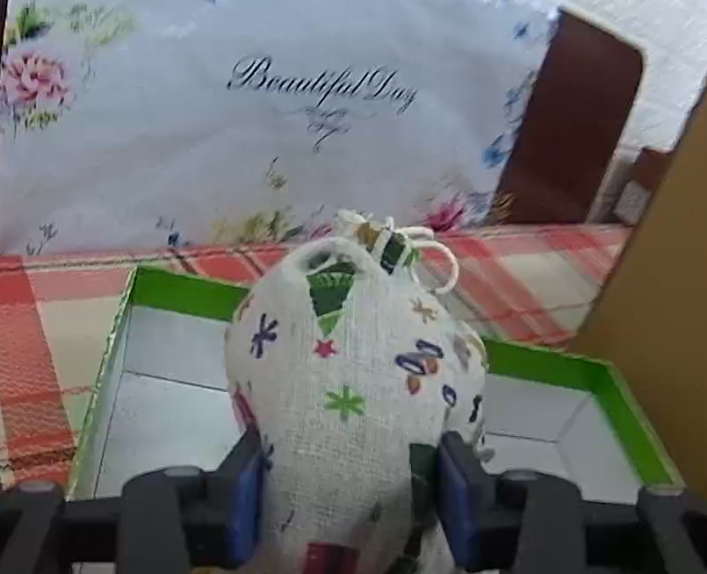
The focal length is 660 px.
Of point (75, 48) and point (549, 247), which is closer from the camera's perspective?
point (75, 48)

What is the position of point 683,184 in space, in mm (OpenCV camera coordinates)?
(185, -58, 333)

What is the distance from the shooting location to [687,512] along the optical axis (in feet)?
0.268

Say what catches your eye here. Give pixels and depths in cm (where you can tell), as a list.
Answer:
- green-rimmed box [164,288]: 29.7 cm
- printed cloth pouch [357,404]

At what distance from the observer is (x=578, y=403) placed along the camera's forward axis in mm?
363

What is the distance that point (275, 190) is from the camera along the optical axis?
1.596 ft

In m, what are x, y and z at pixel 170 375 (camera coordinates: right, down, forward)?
(-0.093, 0.045, 0.323)

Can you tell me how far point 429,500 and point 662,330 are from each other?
27.4cm

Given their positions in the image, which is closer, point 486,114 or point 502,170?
point 486,114

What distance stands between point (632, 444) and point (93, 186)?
0.359m

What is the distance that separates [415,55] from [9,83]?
11.90 inches

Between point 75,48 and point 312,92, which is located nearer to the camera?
point 75,48

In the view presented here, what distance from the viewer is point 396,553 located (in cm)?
12.3

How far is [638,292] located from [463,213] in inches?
11.41

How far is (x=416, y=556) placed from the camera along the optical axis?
0.413 feet

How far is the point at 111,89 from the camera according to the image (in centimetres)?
36.7

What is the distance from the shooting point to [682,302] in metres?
0.335

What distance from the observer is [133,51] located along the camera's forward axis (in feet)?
1.180
